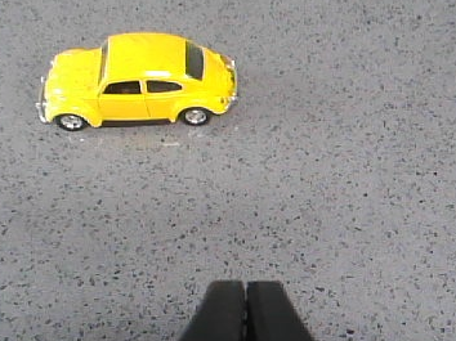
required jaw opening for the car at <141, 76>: 47 mm
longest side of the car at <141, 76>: 104 mm
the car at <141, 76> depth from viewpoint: 327 mm
